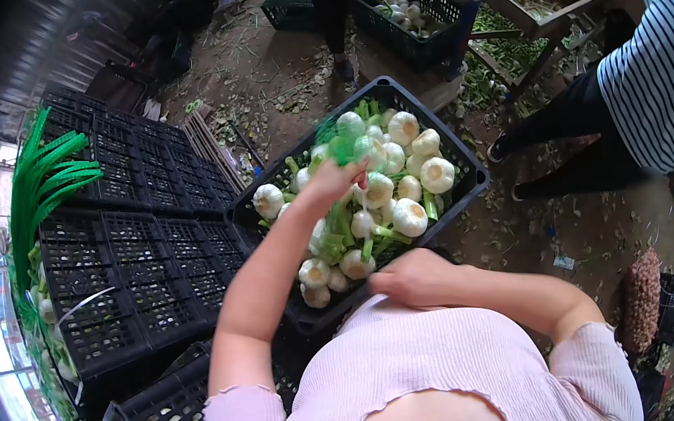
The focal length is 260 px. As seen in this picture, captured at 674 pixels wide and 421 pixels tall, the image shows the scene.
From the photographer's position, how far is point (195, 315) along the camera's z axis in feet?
2.100

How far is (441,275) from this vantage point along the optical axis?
0.950 feet

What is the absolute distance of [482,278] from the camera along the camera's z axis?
0.273 metres

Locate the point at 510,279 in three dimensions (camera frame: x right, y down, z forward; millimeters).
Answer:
(207, 81, 258)

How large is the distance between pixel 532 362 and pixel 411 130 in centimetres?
42.2

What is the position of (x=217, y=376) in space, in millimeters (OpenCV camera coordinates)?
(-138, 181, 229)

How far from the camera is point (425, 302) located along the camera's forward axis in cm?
28.6

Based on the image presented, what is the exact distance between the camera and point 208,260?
2.967 ft

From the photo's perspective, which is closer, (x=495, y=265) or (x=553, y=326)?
(x=553, y=326)

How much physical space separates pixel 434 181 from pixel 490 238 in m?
1.085

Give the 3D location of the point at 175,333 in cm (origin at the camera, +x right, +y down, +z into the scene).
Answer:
(-42.6, 30.9, 53.1)

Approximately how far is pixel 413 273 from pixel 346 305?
0.188 metres

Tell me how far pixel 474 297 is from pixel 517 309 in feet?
0.201

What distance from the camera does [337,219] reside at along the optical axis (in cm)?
44.0

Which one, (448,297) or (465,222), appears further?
(465,222)

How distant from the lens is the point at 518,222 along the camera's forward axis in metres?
1.201

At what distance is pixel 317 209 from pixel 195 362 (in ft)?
1.101

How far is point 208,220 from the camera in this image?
110.0 centimetres

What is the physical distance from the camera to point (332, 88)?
1561 millimetres

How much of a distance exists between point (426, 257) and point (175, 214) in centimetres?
93.9
